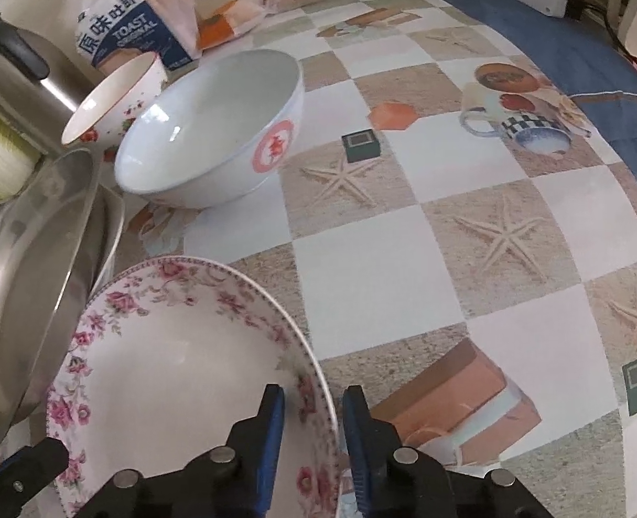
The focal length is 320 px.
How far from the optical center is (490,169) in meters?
0.15

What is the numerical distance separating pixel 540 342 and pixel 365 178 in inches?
4.59

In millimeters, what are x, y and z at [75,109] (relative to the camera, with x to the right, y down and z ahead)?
(-322, -220, 311)

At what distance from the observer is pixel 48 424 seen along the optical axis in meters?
0.12

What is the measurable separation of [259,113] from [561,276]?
0.591 ft

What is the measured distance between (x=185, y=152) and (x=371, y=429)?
181mm

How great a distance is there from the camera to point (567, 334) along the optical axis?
0.11 meters

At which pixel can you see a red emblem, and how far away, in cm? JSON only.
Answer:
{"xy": [273, 146], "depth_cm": 13.5}

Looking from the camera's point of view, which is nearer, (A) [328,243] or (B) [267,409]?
(B) [267,409]

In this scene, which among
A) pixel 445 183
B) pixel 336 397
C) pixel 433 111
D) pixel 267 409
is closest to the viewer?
pixel 267 409

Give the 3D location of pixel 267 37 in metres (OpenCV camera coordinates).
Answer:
(-0.051, -0.241, 0.284)

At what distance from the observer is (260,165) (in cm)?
13.7

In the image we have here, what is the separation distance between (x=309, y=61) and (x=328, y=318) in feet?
0.71

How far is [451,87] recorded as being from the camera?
0.18 metres

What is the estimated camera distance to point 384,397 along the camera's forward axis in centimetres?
11.8

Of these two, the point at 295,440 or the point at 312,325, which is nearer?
the point at 295,440

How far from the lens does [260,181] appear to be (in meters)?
0.15

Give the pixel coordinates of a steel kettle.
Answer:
[22,81]

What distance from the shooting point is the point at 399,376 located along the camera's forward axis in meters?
0.12
